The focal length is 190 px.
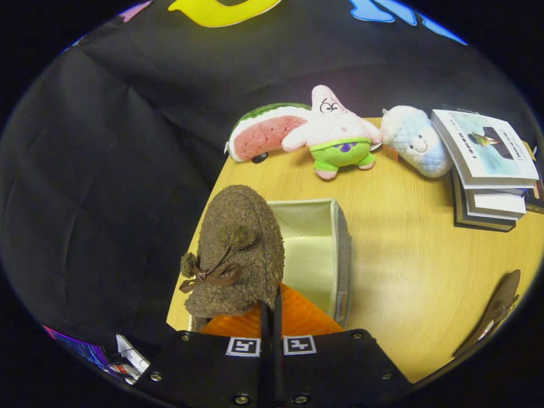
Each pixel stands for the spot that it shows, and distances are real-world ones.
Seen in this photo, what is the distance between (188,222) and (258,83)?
81.1 cm

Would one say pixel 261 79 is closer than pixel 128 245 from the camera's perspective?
Yes

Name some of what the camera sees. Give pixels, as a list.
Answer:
- storage box [329, 249]
- top book [486, 149]
- brown fuzzy shoe [238, 255]

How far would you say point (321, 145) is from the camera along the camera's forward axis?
37.5 centimetres

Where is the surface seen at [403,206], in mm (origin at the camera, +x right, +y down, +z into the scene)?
(260, 5, 319)

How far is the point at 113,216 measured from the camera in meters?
0.600

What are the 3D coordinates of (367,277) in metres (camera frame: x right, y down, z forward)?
(0.170, 0.149, 0.291)

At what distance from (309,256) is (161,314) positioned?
2.942 ft

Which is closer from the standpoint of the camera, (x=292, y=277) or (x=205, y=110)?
(x=292, y=277)

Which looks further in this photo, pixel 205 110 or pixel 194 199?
pixel 194 199

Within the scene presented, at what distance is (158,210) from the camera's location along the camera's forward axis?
2.624 feet

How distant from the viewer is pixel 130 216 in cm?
67.3

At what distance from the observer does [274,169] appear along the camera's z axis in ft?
1.783

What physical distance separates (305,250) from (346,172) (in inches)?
8.93

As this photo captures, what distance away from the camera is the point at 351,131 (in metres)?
0.334

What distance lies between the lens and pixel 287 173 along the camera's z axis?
51.0 cm

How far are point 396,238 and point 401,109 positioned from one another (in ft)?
1.023

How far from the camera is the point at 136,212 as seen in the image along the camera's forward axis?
0.700m
